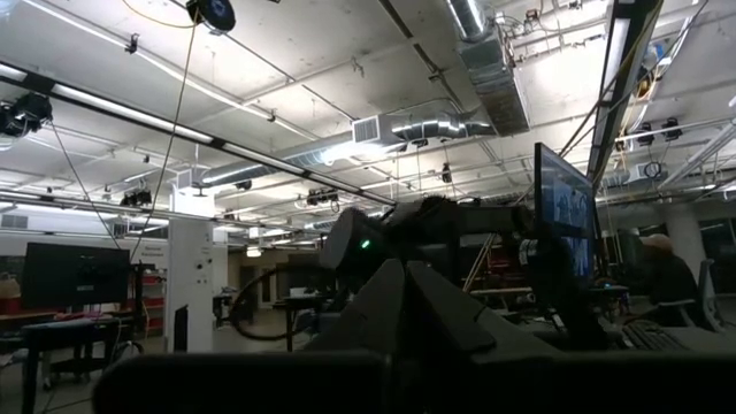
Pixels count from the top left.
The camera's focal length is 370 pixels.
Q1. What's the monitor at (75, 275)'s width? Reply in plain English.
A1. Looks like 0.32 m.

